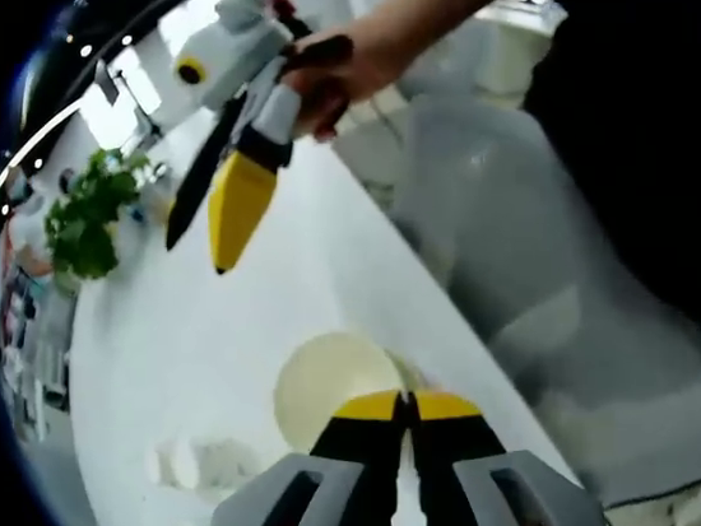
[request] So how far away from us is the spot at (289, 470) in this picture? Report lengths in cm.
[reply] 5.4 centimeters.
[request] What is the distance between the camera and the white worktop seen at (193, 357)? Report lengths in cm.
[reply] 31.6 centimeters.
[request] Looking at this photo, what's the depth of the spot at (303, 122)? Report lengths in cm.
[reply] 18.0 centimeters.
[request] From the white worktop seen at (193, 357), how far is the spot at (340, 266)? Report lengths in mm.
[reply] 246 millimeters.
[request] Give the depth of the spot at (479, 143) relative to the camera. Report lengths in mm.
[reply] 204 millimeters.
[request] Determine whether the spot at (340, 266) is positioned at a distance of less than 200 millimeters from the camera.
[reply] Nope.
